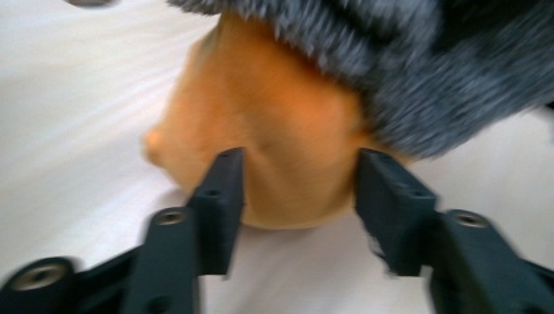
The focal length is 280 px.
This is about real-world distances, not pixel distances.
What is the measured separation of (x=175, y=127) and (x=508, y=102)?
118 mm

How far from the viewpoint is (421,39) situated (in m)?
0.086

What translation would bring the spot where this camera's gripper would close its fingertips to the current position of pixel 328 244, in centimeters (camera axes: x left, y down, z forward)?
(-2.1, 4.4, 5.6)

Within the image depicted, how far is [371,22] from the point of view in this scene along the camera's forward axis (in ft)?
0.289

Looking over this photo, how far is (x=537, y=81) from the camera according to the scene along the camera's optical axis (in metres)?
0.091

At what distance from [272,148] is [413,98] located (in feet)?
0.171

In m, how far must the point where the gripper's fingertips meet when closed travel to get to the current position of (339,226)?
0.079

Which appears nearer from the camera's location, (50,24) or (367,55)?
(367,55)

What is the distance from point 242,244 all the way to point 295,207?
59 millimetres

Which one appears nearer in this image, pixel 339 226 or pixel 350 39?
pixel 350 39

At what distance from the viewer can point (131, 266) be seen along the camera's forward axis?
0.062 meters

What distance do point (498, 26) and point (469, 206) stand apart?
6.39 inches

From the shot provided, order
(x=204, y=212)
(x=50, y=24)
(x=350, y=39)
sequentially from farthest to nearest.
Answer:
(x=50, y=24) → (x=350, y=39) → (x=204, y=212)

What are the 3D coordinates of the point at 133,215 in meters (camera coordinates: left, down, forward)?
(0.081, 0.033, 0.160)

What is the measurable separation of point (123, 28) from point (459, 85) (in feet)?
0.952

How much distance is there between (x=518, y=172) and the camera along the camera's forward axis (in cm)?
23.7

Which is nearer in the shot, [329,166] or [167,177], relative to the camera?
[329,166]

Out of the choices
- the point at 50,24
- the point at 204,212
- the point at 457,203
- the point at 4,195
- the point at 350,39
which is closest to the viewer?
the point at 204,212

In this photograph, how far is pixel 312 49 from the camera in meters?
0.095

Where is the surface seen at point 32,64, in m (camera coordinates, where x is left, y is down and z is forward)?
(0.191, -0.072, 0.219)

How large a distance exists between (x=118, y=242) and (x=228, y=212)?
0.356 ft

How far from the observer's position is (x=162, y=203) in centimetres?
16.7

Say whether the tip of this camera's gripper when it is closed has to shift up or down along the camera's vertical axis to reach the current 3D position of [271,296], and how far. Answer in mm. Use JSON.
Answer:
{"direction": "down", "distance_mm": 64}

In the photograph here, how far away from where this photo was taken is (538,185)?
23.2 cm

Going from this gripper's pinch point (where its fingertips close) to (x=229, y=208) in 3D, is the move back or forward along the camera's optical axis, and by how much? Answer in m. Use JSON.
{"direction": "back", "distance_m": 0.039}

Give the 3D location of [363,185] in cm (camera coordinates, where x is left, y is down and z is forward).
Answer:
(-2.8, 0.9, 9.2)

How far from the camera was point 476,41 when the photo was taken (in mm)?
87
